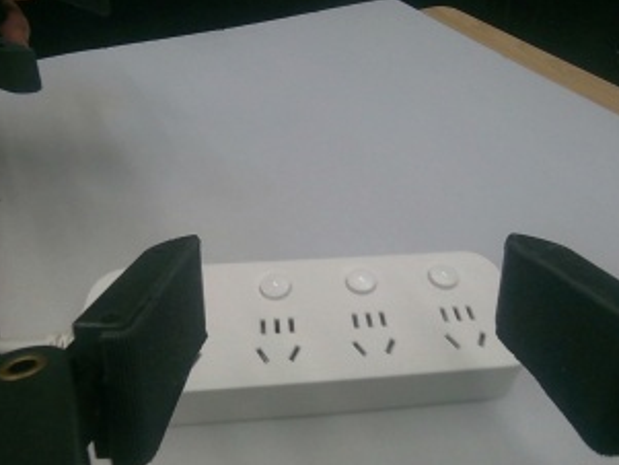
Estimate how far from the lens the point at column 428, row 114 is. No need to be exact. 40 cm
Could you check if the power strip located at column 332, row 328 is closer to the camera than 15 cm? No
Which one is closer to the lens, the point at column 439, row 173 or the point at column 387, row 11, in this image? The point at column 439, row 173
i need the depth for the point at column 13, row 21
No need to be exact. 26 cm
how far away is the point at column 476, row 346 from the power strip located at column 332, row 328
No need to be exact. 6 cm
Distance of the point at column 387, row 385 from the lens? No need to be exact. 19 cm
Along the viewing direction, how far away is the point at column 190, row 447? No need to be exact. 19 cm
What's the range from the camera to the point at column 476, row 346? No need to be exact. 20 cm
